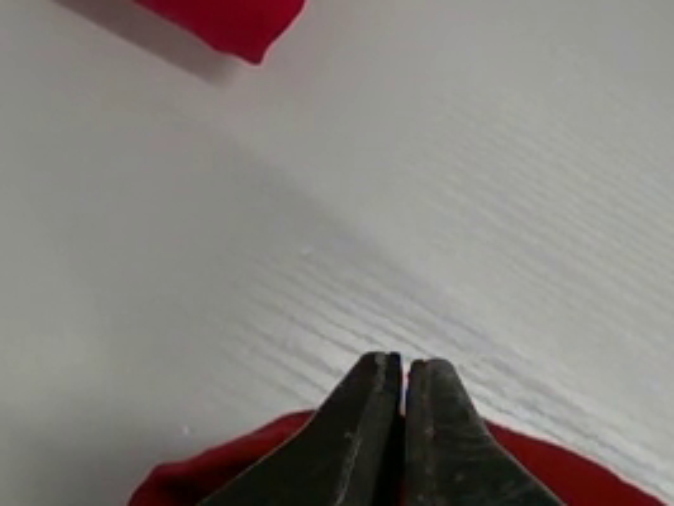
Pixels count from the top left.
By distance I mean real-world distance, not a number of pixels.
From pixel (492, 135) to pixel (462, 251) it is 4 cm.
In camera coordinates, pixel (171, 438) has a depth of 26 cm.
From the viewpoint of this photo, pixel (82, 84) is 27 cm away.
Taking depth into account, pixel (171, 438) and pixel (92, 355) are 3 cm apart.
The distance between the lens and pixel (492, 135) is 30 cm.
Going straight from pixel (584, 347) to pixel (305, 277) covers 9 cm.
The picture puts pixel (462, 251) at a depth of 29 cm.
